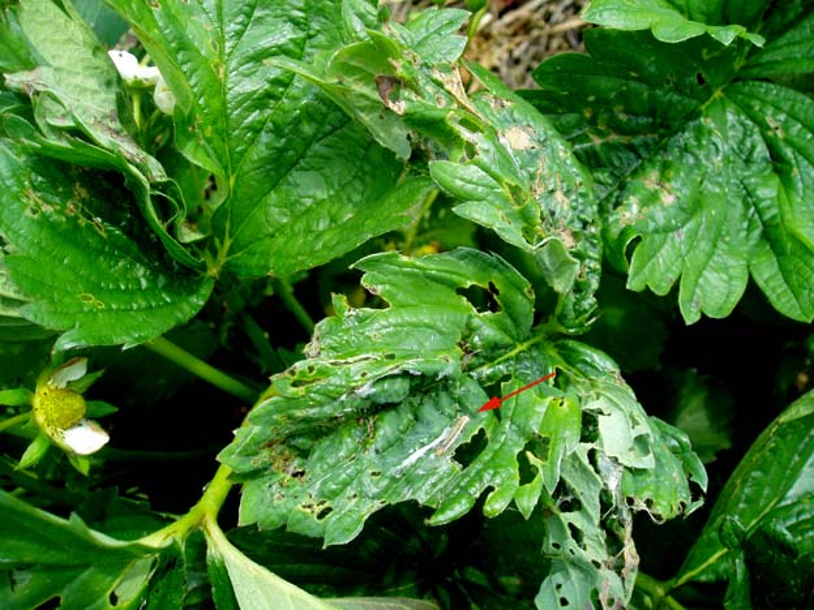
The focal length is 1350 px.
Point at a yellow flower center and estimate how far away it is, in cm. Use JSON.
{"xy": [58, 408], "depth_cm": 24.9}
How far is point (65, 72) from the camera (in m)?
0.26
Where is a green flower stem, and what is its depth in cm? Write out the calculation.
Pixel: (201, 369)
Edges: (148, 342), (256, 399)
Size in pixels = √((256 - 148)² + (399 - 342)²) = 122 px
True size ≈ 2.5 cm
Distance from the camera = focal length × true size / size in pixels = 1350 × 2.5 / 122 = 27.7 cm
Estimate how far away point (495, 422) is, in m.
0.25
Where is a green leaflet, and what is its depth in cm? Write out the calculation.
Pixel: (436, 429)
Edges: (268, 394), (702, 468)
Size in pixels = √((702 - 268)² + (468 - 394)²) = 440 px
True size ≈ 8.1 cm
Distance from the camera = focal length × true size / size in pixels = 1350 × 8.1 / 440 = 24.9 cm
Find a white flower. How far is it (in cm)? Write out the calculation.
Pixel: (67, 409)
Edges: (51, 370), (82, 454)
Size in pixels = √((82 - 51)² + (454 - 370)²) = 90 px
True size ≈ 1.7 cm
Distance from the camera = focal length × true size / size in pixels = 1350 × 1.7 / 90 = 25.5 cm
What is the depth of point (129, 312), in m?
0.25
